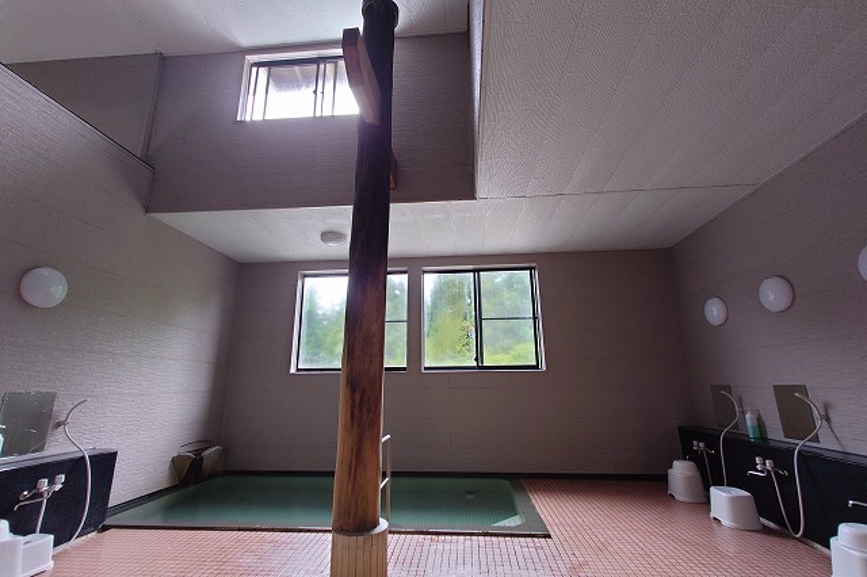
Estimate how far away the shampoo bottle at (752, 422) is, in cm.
266.4
